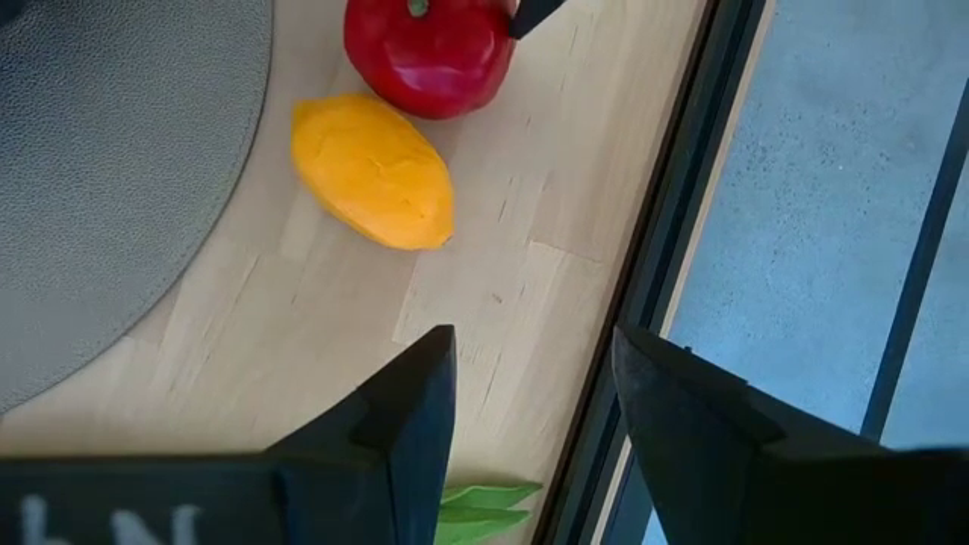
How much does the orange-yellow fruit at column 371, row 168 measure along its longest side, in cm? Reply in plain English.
From one end to the other, the orange-yellow fruit at column 371, row 168 is roughly 7.8 cm.

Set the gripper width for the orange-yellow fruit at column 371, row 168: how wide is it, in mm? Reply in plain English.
The breadth of the orange-yellow fruit at column 371, row 168 is about 47 mm.

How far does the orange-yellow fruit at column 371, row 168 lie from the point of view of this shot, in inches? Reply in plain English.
The orange-yellow fruit at column 371, row 168 is at a depth of 7.4 in.

